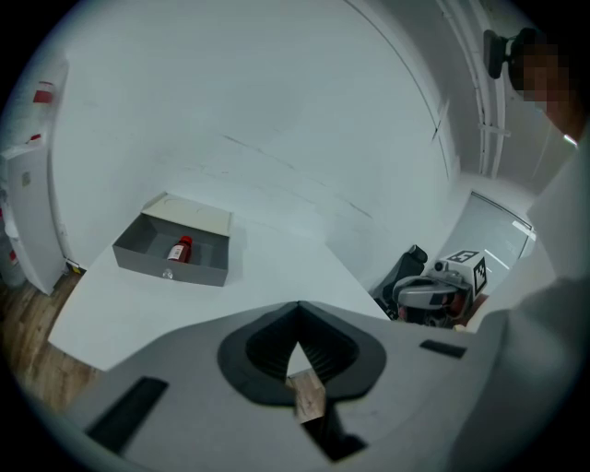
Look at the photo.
Q1. i need the depth for the spot at (195, 160)
Round it.
A1. 41 centimeters.

Q2. what depth is the spot at (420, 195) at
Round it.
A2. 103 centimeters.

Q3. Tell me the distance from the viewpoint to the spot at (399, 150). Round it.
A3. 70 centimeters.

Q4. Is the spot at (267, 205) further away from the camera than the spot at (206, 183)? Write 1 for yes and 0 for no.
A4. 1

Q5. How far from the camera would you say the spot at (413, 315) is? Round it.
A5. 17 centimeters.

Q6. distance from camera to the spot at (390, 219)? Round it.
A6. 102 centimeters.

Q7. How far is the spot at (399, 150) to the spot at (195, 160)? Round it.
A7. 112 centimeters.

